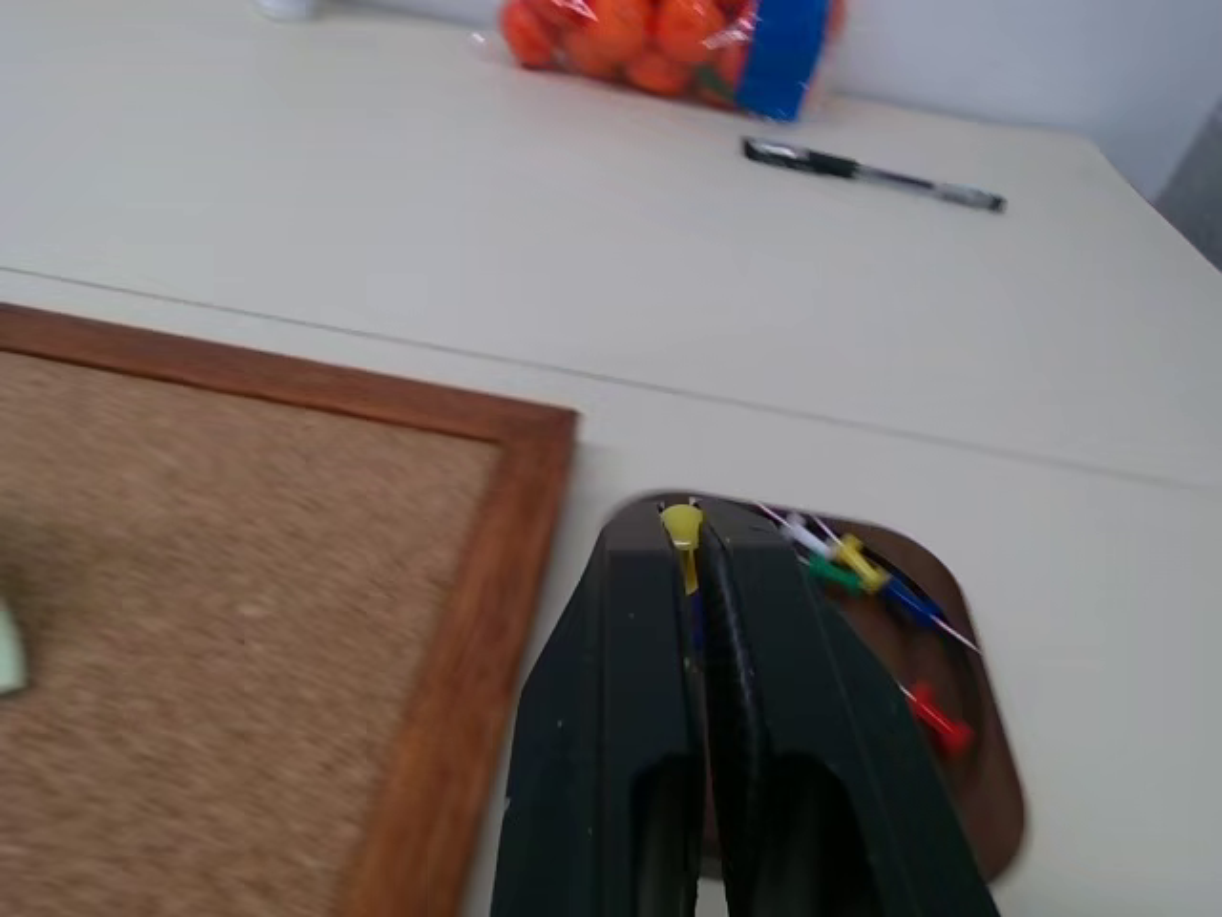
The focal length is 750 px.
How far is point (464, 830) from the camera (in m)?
0.129
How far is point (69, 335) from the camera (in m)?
0.211
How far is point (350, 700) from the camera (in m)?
0.145
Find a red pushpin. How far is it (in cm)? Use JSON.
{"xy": [951, 734], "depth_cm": 16.2}
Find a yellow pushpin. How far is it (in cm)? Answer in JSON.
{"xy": [846, 553], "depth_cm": 19.3}
